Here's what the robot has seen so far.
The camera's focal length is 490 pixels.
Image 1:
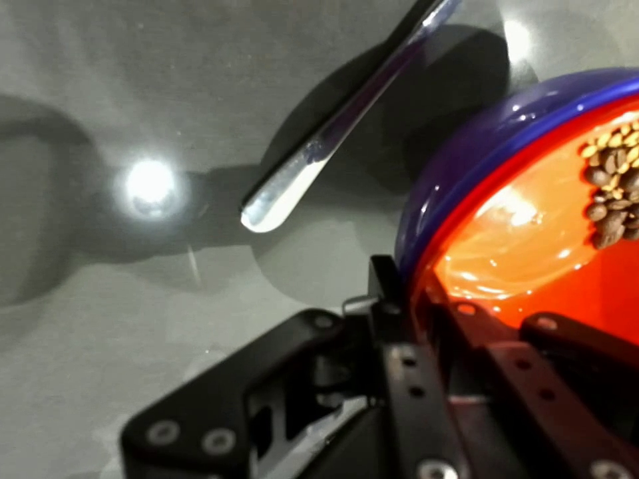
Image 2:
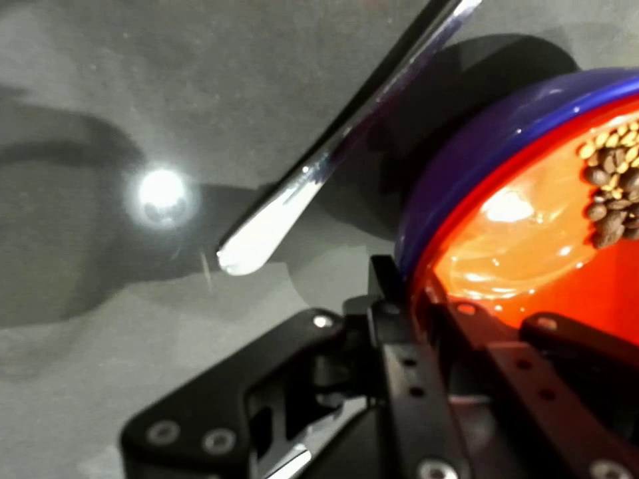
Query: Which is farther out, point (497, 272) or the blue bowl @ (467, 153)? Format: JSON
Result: {"answer": "point (497, 272)"}
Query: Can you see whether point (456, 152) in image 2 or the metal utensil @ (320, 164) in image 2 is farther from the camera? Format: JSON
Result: {"answer": "metal utensil @ (320, 164) in image 2"}
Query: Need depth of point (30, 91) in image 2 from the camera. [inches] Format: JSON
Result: {"answer_in": 4.9}
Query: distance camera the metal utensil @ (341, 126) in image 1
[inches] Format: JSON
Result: {"answer_in": 7.2}
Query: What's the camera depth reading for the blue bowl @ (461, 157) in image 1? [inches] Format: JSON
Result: {"answer_in": 5.2}
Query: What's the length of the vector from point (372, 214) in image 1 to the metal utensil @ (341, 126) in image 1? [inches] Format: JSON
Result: {"answer_in": 2.1}
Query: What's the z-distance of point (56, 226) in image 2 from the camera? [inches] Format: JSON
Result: {"answer_in": 6.0}
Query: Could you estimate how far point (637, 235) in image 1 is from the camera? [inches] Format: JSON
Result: {"answer_in": 7.5}
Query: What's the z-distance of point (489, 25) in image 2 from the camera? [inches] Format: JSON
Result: {"answer_in": 6.2}
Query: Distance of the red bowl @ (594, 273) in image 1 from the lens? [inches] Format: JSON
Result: {"answer_in": 8.0}
